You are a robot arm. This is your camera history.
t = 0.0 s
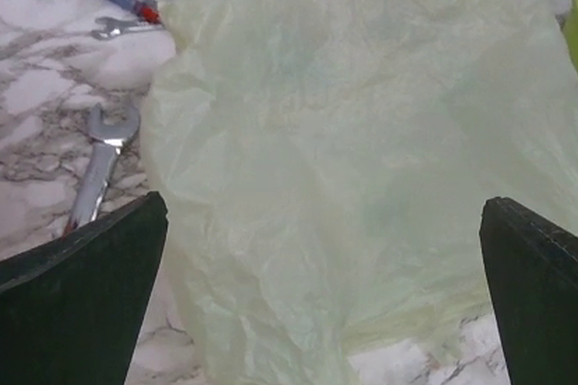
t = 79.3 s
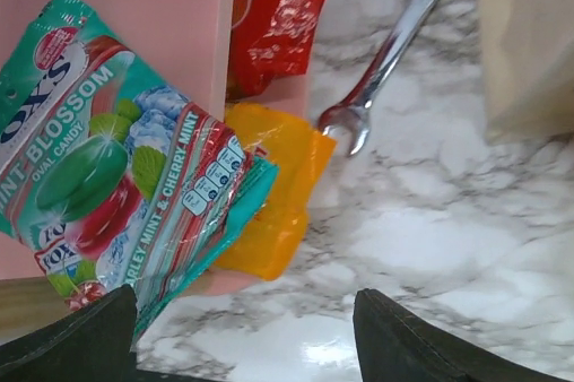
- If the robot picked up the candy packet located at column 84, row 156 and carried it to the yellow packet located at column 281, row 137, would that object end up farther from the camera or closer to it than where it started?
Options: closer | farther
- farther
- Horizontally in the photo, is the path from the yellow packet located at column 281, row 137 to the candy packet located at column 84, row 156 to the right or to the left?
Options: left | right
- left
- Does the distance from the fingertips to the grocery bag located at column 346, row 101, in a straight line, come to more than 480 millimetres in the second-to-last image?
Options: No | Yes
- No
